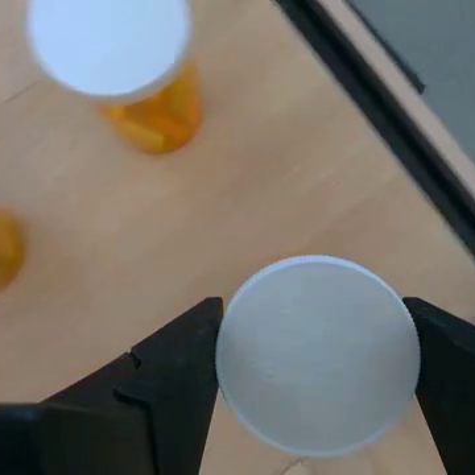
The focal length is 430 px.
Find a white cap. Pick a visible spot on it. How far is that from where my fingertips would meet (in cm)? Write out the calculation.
Where the fingertips would meet: at (318, 313), depth ≈ 10.9 cm
White cap: at (108, 44), depth ≈ 12.3 cm
Ahead = object depth − fingertip depth = 12.3 − 10.9 = 1.4 cm
Right of the fingertips ≈ -5.9 cm
Down from the fingertips ≈ -7.5 cm
Distance = √(ahead² + right² + down²) = √(1.4² + (-5.9)² + (-7.5)²) = 9.6 cm
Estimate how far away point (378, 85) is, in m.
0.222
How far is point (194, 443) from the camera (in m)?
0.080
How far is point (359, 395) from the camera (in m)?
0.094
